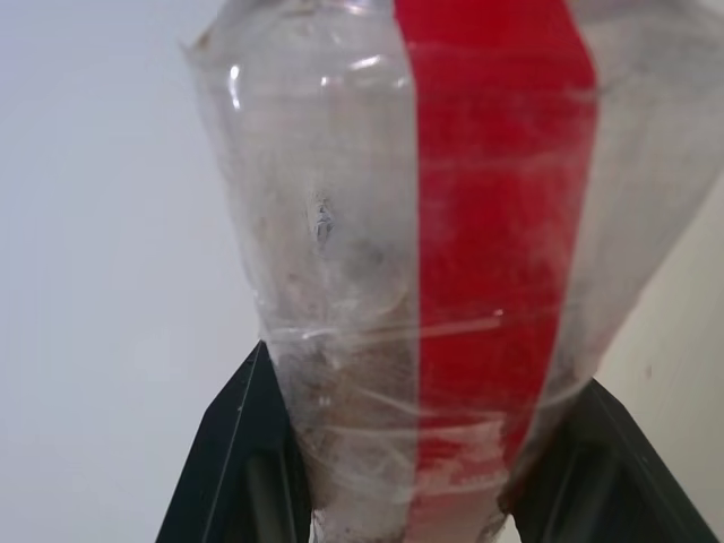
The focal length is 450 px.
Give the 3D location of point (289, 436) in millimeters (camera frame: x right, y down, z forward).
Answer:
(-11, 24, 64)

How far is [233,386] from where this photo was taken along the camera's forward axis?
0.07 metres

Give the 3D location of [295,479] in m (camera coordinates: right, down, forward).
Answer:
(-0.010, 0.030, 0.065)

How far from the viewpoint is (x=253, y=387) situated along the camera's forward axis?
7.0cm

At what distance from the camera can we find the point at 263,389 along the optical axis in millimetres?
70

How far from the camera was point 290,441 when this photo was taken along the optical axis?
0.211ft

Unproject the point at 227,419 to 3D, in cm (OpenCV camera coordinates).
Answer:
(-2.0, 2.1, 6.5)

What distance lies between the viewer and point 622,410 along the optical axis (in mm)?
79

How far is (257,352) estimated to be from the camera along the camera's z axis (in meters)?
0.08

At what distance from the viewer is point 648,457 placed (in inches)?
2.66

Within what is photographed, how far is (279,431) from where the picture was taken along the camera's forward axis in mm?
63

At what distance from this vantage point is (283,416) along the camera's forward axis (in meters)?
0.07
